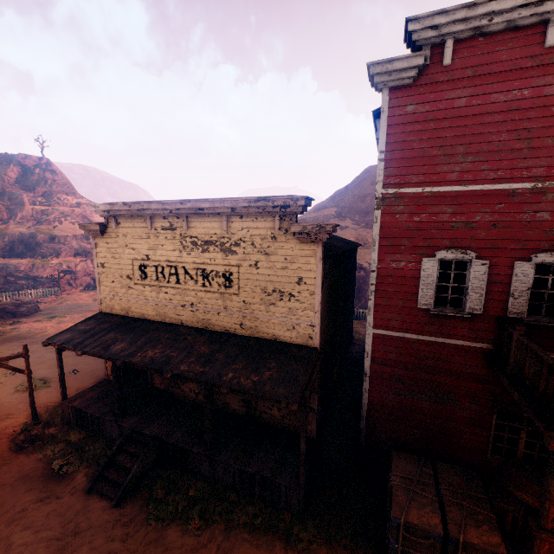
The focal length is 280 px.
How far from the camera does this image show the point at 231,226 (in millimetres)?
9383

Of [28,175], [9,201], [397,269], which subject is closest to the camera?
[397,269]

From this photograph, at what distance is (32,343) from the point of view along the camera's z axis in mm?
19312

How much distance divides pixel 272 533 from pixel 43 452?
8646 mm

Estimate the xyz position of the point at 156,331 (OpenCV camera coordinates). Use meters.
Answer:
(-4.59, 2.06, 10.52)

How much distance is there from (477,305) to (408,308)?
1618 millimetres

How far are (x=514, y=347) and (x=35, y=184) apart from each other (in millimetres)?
67182

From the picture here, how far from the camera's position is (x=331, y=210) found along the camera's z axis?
5084 centimetres

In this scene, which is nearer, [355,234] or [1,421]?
[1,421]

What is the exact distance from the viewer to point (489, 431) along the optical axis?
7492mm

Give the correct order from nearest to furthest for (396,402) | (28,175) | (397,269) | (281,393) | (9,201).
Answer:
(281,393) → (397,269) → (396,402) → (9,201) → (28,175)

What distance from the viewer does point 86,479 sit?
889 cm

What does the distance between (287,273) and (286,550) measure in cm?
727

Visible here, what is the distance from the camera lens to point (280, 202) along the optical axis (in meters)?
8.28

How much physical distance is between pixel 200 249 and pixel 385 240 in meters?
6.23

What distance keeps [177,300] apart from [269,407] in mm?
5240

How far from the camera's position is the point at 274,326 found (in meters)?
9.32

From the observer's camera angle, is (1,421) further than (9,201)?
No

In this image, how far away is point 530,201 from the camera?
646 cm

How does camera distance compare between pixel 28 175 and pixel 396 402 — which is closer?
pixel 396 402

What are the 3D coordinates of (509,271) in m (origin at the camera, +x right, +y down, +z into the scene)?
(5.71, -0.14, 6.81)

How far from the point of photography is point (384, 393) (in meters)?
8.40

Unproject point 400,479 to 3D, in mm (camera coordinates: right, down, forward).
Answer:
(3095, 5092, 6949)
